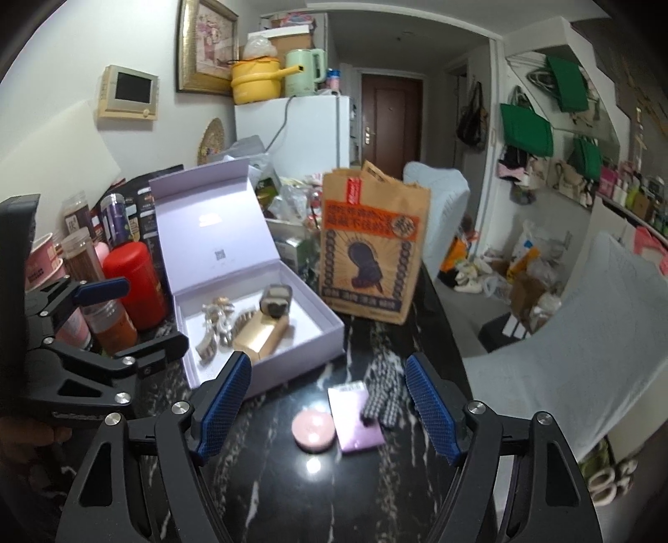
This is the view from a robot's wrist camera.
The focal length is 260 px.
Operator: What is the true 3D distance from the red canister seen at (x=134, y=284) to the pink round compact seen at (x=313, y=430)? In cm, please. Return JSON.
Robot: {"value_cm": 37.6}
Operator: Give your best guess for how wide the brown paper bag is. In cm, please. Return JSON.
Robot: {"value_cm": 15.3}
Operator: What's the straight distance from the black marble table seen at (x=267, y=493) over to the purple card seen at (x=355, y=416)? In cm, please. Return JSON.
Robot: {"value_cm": 14.0}
